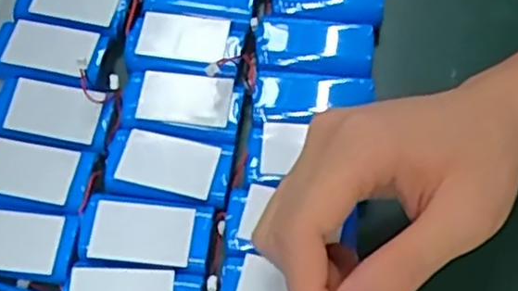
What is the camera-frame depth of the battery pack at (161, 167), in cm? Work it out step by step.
Opposite edges: (106, 159), (229, 178)
True size across the view: about 6.6 cm
Size in the image = sqrt((229 - 106)^2 + (178 - 159)^2) = 124 px
Focal length: about 690 px
Distance from the camera = focal length * true size / size in the image = 690 * 6.6 / 124 = 36.7 cm
